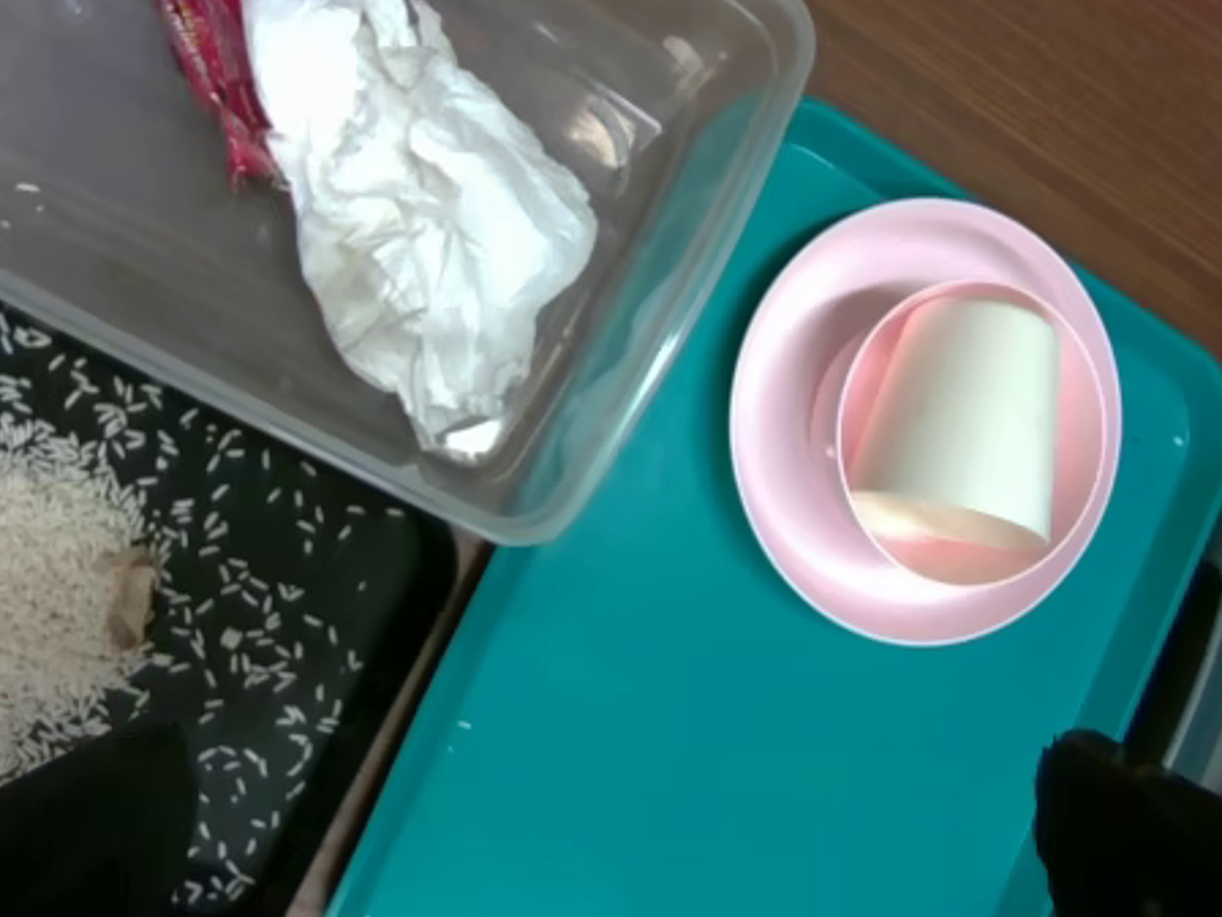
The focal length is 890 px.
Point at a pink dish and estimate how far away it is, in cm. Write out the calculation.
Position in the image: (910, 246)
Endpoints: (925, 199), (925, 643)
Size in the image = 643 - 199 = 444 px
Physical size ≈ 18.8 cm
Distance from the camera = focal length · physical size / size in the image = 890 · 18.8 / 444 = 37.7 cm
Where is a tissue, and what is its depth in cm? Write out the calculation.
Position in the image: (444, 216)
Endpoints: (242, 13), (532, 352)
Size in the image = √((532 - 242)² + (352 - 13)²) = 446 px
Physical size ≈ 14.1 cm
Distance from the camera = focal length · physical size / size in the image = 890 · 14.1 / 446 = 28.1 cm
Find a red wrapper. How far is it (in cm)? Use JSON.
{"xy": [197, 31], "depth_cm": 27.6}
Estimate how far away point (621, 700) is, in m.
0.36
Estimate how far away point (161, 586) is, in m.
0.31
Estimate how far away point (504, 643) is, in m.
0.35
